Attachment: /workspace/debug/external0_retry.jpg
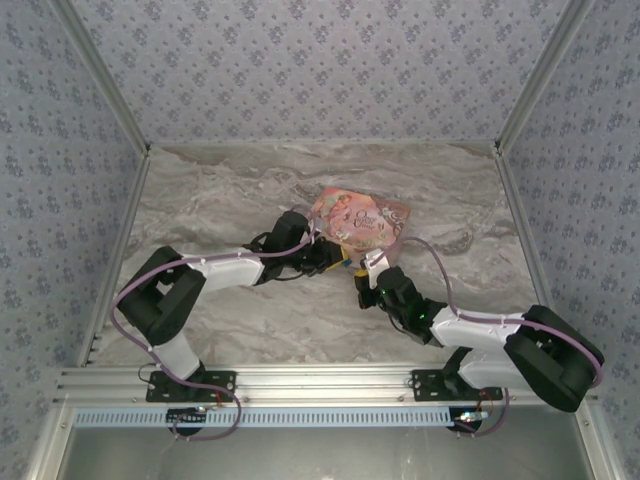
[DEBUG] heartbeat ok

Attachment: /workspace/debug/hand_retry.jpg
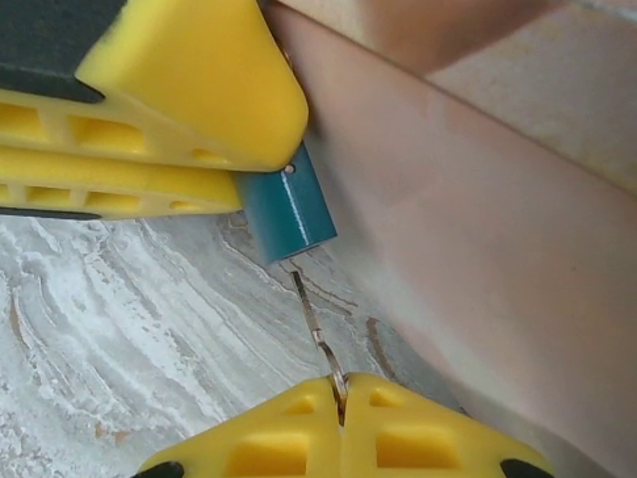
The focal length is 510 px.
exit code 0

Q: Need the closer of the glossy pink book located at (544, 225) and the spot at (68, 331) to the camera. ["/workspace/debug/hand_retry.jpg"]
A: the glossy pink book located at (544, 225)
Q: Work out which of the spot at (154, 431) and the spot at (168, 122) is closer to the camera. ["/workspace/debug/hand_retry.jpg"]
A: the spot at (168, 122)
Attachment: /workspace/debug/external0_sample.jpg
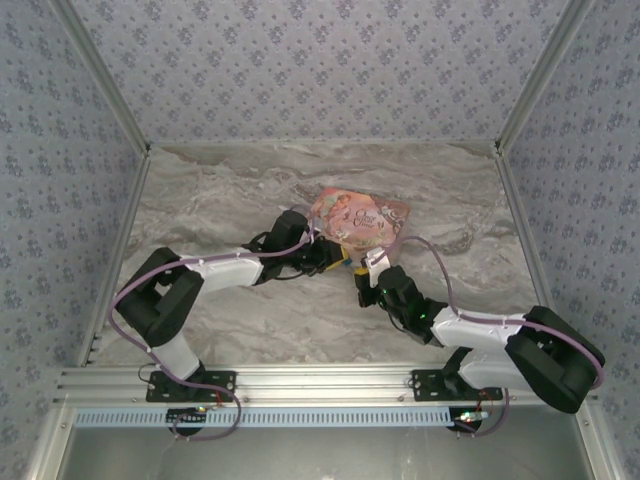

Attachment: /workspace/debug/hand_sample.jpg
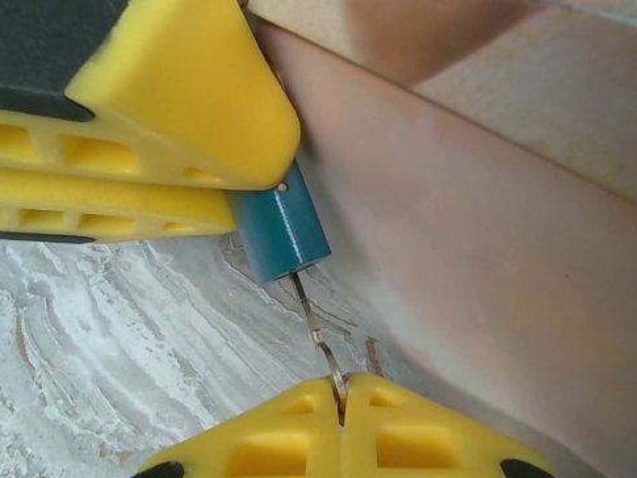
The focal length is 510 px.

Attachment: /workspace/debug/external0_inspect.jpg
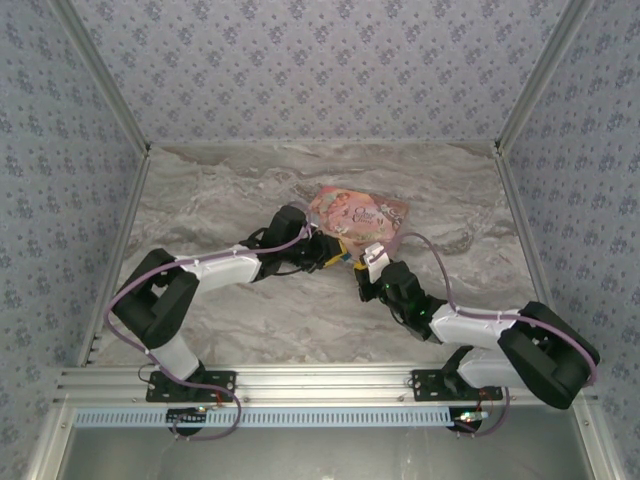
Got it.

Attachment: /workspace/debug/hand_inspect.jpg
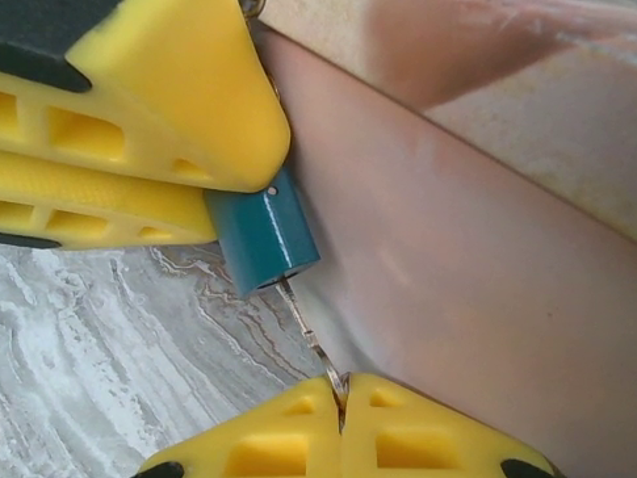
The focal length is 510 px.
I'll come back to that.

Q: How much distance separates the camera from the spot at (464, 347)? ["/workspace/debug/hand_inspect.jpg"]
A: 7.4 cm
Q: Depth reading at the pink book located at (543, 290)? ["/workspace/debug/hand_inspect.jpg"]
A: 5.9 cm
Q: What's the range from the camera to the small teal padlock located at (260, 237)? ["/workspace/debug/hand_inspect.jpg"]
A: 9.2 cm
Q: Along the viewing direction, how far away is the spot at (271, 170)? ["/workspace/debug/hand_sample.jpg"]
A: 8.9 cm
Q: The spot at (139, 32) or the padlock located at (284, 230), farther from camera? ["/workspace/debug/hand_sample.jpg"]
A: the padlock located at (284, 230)
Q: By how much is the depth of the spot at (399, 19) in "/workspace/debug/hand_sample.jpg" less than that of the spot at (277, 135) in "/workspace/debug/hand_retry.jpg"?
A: 3.2 cm
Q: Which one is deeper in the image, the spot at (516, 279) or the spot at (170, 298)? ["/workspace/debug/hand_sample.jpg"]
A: the spot at (170, 298)
